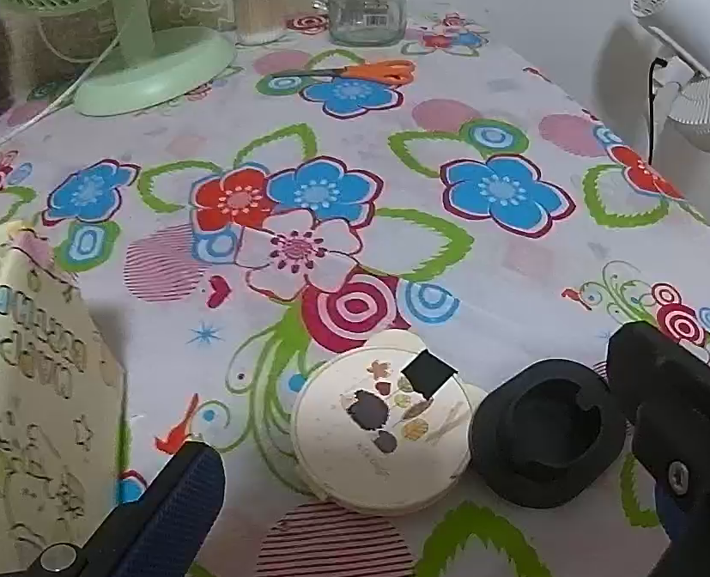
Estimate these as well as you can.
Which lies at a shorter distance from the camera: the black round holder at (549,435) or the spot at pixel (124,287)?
the black round holder at (549,435)
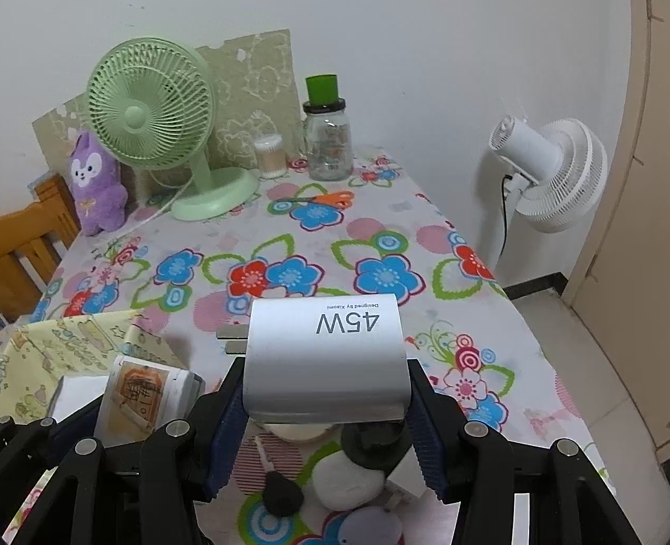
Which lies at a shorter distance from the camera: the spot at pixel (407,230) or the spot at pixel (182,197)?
the spot at pixel (407,230)
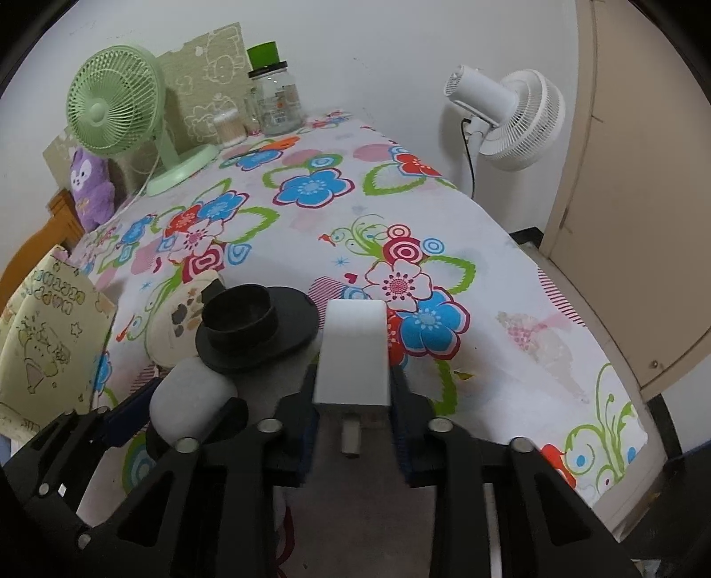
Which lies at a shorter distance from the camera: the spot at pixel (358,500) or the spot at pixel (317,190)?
the spot at pixel (358,500)
